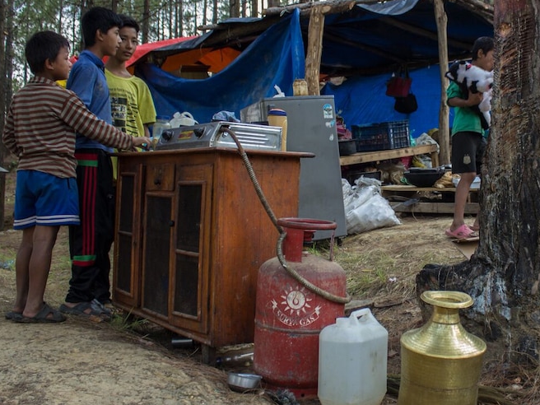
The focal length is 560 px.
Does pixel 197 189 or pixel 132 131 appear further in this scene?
pixel 132 131

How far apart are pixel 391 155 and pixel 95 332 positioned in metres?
5.75

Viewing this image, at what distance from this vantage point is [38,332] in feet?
10.7

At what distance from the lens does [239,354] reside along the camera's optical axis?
3.17 meters

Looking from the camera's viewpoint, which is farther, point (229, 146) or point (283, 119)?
point (283, 119)

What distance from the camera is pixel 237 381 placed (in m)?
2.65

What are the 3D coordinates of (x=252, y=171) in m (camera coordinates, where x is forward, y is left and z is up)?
(2.81, 0.09, 0.15)

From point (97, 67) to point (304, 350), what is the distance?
233cm

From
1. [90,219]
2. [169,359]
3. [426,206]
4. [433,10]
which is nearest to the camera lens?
[169,359]

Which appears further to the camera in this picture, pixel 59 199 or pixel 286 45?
pixel 286 45

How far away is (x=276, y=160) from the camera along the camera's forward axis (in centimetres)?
313

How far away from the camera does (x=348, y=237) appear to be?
622 centimetres

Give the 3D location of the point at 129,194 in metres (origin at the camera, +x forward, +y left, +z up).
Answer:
(3.71, 0.91, 0.05)

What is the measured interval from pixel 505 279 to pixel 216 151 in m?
1.59

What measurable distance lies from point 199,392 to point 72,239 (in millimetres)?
1663

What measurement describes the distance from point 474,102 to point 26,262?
362cm

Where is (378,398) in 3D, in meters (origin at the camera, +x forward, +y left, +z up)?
(2.57, -0.50, -0.90)

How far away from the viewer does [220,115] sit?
11.6ft

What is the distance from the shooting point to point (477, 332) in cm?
283

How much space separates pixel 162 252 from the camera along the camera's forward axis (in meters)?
3.33

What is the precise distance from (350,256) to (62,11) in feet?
78.3

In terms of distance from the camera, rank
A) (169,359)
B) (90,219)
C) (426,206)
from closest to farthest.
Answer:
(169,359) → (90,219) → (426,206)

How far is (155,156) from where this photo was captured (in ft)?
11.1
